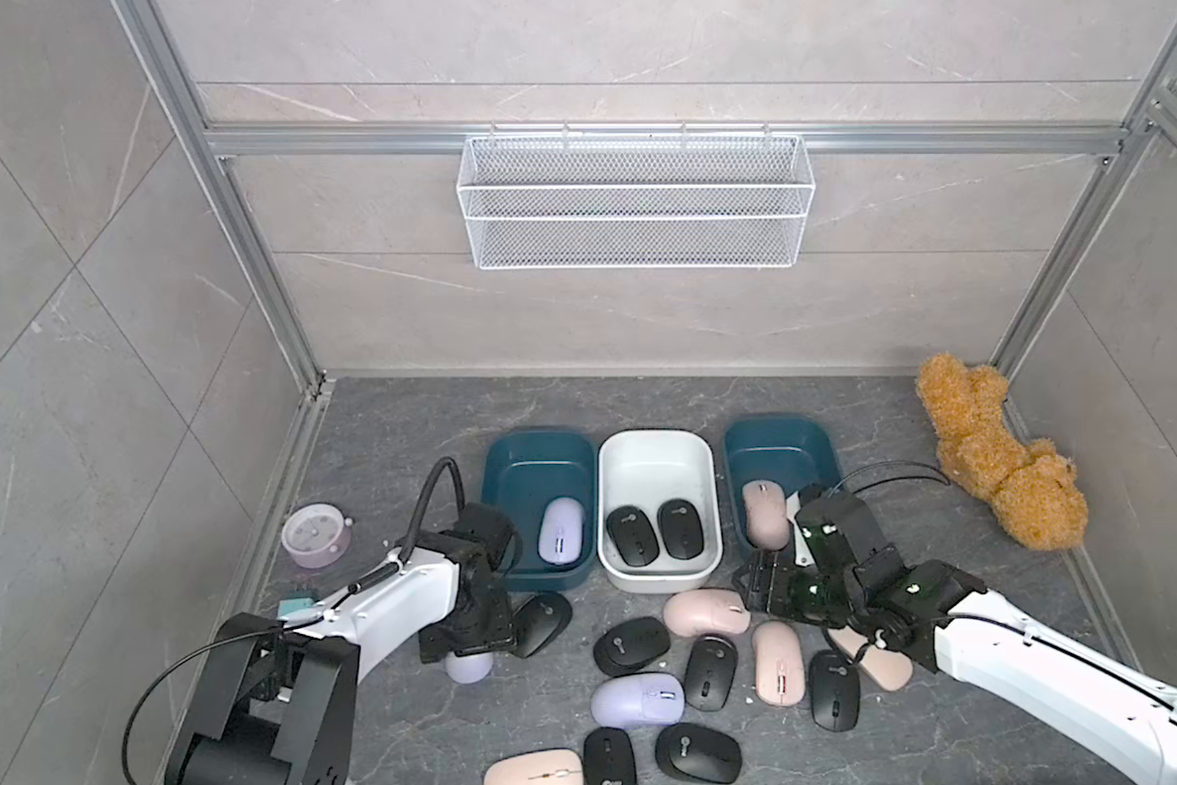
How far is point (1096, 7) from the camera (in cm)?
83.1
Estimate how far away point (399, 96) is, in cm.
90.4
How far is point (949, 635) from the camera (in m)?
0.56
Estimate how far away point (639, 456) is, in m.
1.07
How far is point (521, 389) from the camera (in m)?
1.22
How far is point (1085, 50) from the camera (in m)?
0.87
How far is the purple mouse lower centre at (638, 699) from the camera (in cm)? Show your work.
Actual size ≈ 11.6 cm
Edge pixels: (590, 699), (686, 699)
Size in the image = 686 − 590 = 96 px
Focal length ≈ 720 px
Distance = focal length × actual size ÷ size in the image = 720 × 11.6 ÷ 96 = 87.0 cm
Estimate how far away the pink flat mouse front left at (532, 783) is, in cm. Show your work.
Actual size ≈ 11.1 cm
Edge pixels: (483, 783), (582, 783)
Size in the image = 582 − 483 = 99 px
Distance = focal length × actual size ÷ size in the image = 720 × 11.1 ÷ 99 = 80.7 cm
